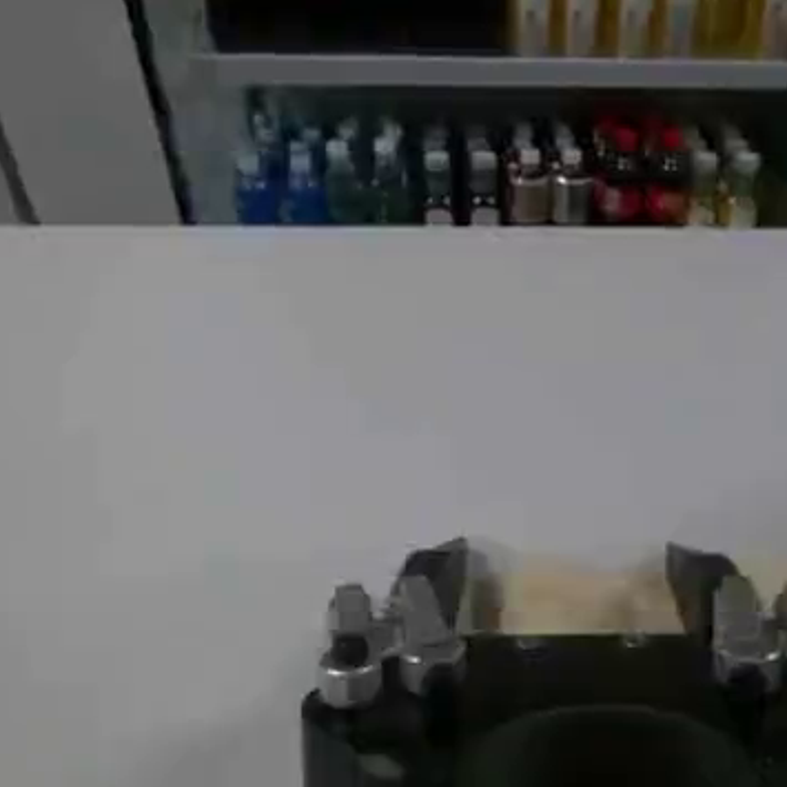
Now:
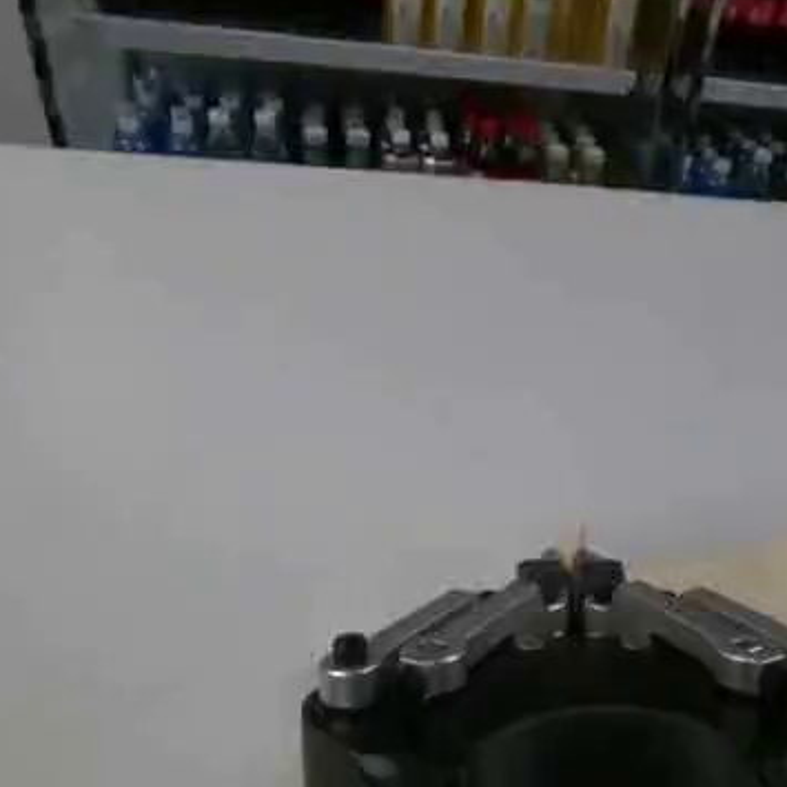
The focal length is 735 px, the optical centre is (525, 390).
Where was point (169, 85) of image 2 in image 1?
[288, 118]
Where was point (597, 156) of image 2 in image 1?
[751, 161]
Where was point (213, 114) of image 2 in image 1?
[332, 146]
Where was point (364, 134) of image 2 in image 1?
[490, 156]
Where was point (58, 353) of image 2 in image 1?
[95, 574]
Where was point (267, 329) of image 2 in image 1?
[390, 508]
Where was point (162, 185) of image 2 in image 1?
[259, 268]
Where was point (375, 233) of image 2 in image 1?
[530, 325]
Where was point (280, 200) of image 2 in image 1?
[404, 280]
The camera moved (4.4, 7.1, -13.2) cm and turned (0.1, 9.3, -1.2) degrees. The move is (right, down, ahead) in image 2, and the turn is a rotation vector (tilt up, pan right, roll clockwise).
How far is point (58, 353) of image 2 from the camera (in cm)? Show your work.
Same point in image 1: (95, 574)
Lens distortion: small
Without the rotation = (95, 574) rotated by (-0.1, -9.3, 1.2) degrees = (-88, 586)
Parallax in y = 586 − 353 = 233 px
Pixels from centre = 586 − 390 = 196 px
Depth = (focal length × move down − pixels from centre × move ahead) ÷ parallax = (735 × 7.1 − 196 × (-13.2)) ÷ 233 = (5218.5 − (-2587.2)) ÷ 233 = 7805.7 ÷ 233 = 33.5 cm
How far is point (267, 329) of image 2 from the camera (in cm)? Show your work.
Same point in image 1: (390, 508)
Lens distortion: small
Without the rotation = (390, 508) rotated by (-0.1, -9.3, 1.2) degrees = (259, 510)
Parallax in y = 510 − 329 = 181 px
Pixels from centre = 510 − 390 = 120 px
Depth = (focal length × move down − pixels from centre × move ahead) ÷ parallax = (735 × 7.1 − 120 × (-13.2)) ÷ 181 = (5218.5 − (-1584)) ÷ 181 = 6802.5 ÷ 181 = 37.6 cm
